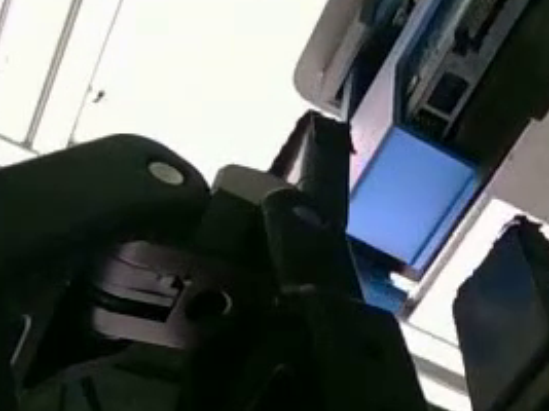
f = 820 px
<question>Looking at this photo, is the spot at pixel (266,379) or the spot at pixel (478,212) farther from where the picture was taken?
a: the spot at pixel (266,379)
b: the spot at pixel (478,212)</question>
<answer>b</answer>
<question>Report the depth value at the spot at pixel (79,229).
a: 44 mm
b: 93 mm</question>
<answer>b</answer>
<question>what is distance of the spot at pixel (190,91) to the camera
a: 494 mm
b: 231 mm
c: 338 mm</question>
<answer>c</answer>
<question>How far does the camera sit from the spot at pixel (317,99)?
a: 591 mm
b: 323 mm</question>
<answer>b</answer>
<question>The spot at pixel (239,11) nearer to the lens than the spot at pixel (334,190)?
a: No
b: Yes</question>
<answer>a</answer>
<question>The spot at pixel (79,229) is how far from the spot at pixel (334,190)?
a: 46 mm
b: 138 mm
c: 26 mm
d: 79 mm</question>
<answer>a</answer>
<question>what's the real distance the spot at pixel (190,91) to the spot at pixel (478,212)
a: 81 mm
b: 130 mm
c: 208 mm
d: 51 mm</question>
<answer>b</answer>
